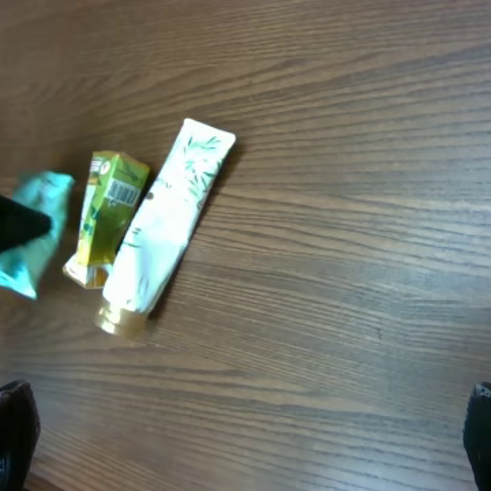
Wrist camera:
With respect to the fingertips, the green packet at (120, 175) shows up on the left side of the frame.
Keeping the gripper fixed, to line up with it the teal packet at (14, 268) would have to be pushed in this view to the right.
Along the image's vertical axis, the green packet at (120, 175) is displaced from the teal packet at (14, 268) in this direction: up.
